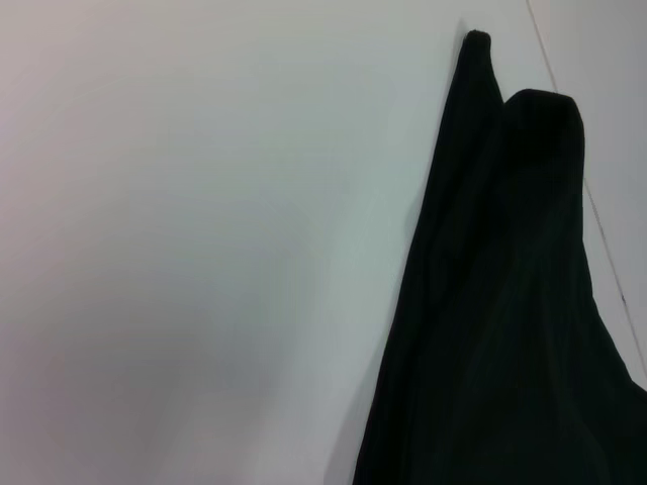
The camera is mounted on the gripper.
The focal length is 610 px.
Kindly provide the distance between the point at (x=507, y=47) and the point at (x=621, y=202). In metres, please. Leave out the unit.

0.326

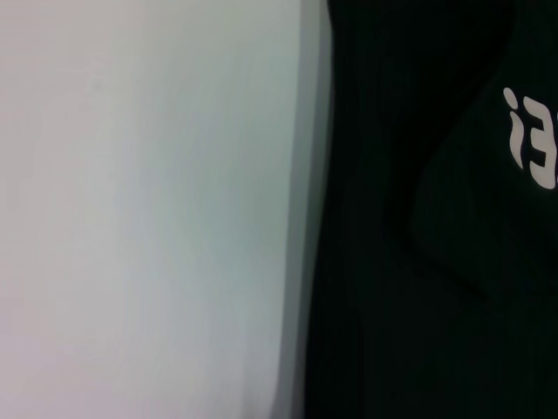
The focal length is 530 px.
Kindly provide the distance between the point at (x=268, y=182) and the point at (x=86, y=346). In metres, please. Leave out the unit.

0.083

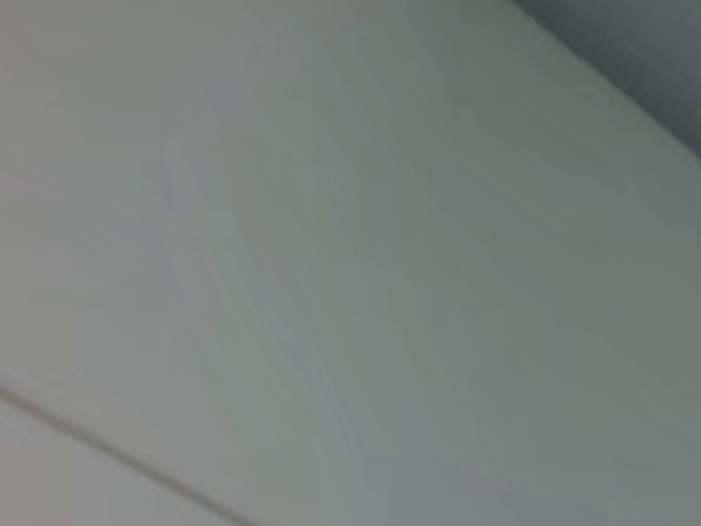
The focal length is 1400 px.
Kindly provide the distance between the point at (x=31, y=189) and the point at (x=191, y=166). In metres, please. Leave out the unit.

0.071

